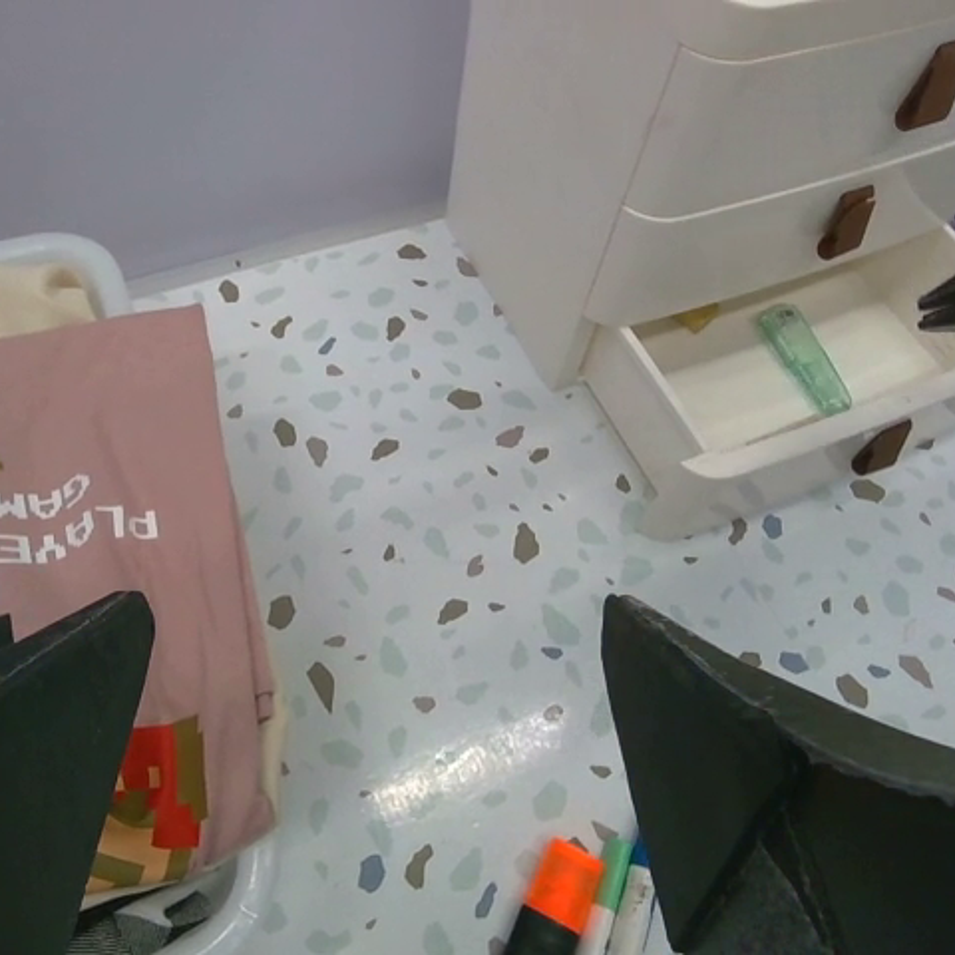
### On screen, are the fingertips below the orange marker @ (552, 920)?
no

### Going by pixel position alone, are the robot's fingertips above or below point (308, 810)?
above

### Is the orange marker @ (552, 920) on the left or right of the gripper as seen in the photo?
right

